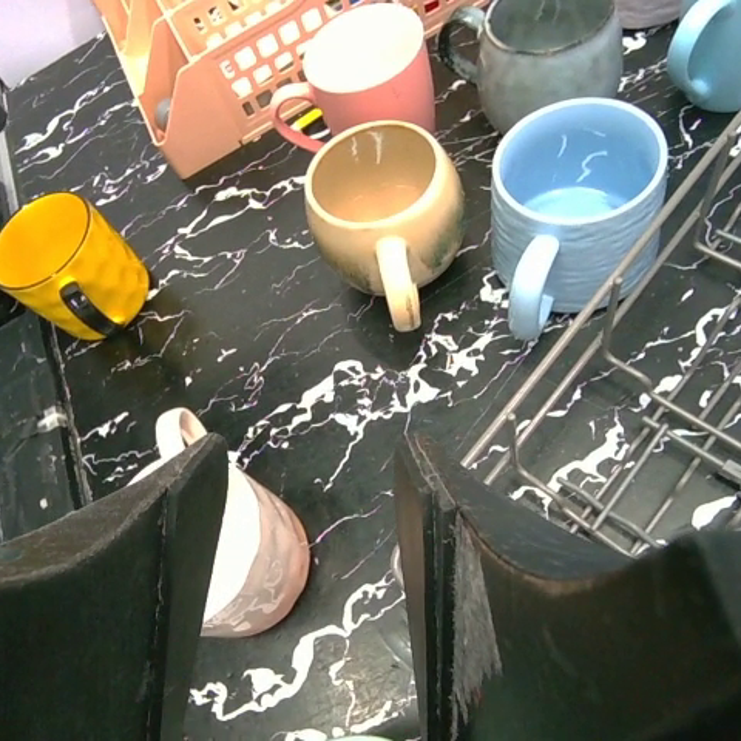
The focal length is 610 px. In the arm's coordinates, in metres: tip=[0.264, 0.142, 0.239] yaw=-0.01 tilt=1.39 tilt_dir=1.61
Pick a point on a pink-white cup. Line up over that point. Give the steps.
Pink-white cup: at (368, 73)
Where the gripper would land: (435, 591)
Offset right in the picture: about -0.001 m
Offset up in the picture: about 0.299 m
Picture right, in the arm's axes = (cos(yaw), sin(yaw)) = (cos(-0.01), sin(-0.01)) = (1.000, -0.010)
Picture up, in the arm's axes = (-sin(yaw), cos(yaw)) = (0.010, 1.000)
Move = offset right * picture right + offset up * picture up = -0.001 * (1.000, -0.010) + 0.299 * (0.010, 1.000) = (0.002, 0.299) m
New position = tip + move = (0.264, 0.142) + (0.002, 0.299) = (0.266, 0.441) m
Length of the move = sqrt(0.002^2 + 0.299^2) = 0.299 m
Lined up already (within 0.02 m)? 0.299 >= 0.02, so no
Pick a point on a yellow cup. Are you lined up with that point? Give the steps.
Yellow cup: at (101, 294)
Where the gripper would land: (435, 591)
Offset right in the picture: about -0.221 m
Offset up in the picture: about 0.214 m
Picture right, in the arm's axes = (cos(yaw), sin(yaw)) = (cos(-0.01), sin(-0.01)) = (1.000, -0.010)
Picture up, in the arm's axes = (-sin(yaw), cos(yaw)) = (0.010, 1.000)
Move = offset right * picture right + offset up * picture up = -0.221 * (1.000, -0.010) + 0.214 * (0.010, 1.000) = (-0.219, 0.216) m
New position = tip + move = (0.264, 0.142) + (-0.219, 0.216) = (0.045, 0.358) m
Length of the move = sqrt((-0.219)^2 + 0.216^2) = 0.308 m
Lined up (within 0.02 m)? 0.308 >= 0.02, so no
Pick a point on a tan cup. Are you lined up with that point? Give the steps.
Tan cup: at (382, 186)
Where the gripper would land: (435, 591)
Offset right in the picture: about -0.006 m
Offset up in the picture: about 0.253 m
Picture right, in the arm's axes = (cos(yaw), sin(yaw)) = (cos(-0.01), sin(-0.01)) = (1.000, -0.010)
Picture up, in the arm's axes = (-sin(yaw), cos(yaw)) = (0.010, 1.000)
Move = offset right * picture right + offset up * picture up = -0.006 * (1.000, -0.010) + 0.253 * (0.010, 1.000) = (-0.003, 0.253) m
New position = tip + move = (0.264, 0.142) + (-0.003, 0.253) = (0.261, 0.395) m
Length of the move = sqrt((-0.003)^2 + 0.253^2) = 0.253 m
Lined up (within 0.02 m)? 0.253 >= 0.02, so no
